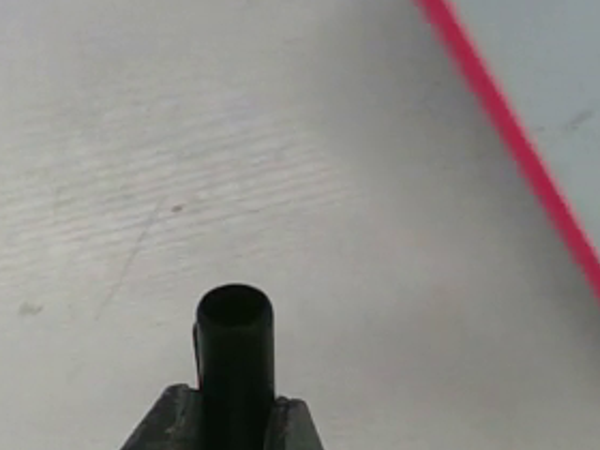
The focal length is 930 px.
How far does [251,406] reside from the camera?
13.3cm

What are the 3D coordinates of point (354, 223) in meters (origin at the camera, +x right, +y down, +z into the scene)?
(0.022, 0.000, 0.380)

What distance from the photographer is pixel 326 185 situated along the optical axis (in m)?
0.380

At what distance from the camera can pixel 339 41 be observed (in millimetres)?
383

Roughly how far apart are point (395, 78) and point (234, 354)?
271mm

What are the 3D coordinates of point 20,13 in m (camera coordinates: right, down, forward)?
(-0.112, -0.084, 0.377)

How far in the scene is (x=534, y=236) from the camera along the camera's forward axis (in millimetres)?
383

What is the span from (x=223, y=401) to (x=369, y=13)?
0.278 metres

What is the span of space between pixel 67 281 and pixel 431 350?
15.1 centimetres

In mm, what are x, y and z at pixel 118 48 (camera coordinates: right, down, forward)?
(-73, -70, 378)

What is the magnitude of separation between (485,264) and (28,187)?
0.616 ft

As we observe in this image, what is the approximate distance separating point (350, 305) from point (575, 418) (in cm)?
10.4

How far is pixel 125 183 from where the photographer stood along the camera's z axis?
0.375 m

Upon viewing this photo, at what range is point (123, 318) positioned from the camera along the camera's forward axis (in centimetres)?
37.2

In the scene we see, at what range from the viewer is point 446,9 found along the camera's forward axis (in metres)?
0.237

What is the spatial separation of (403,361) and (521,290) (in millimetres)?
56

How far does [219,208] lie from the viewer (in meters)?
0.377

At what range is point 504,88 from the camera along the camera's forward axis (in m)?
0.251
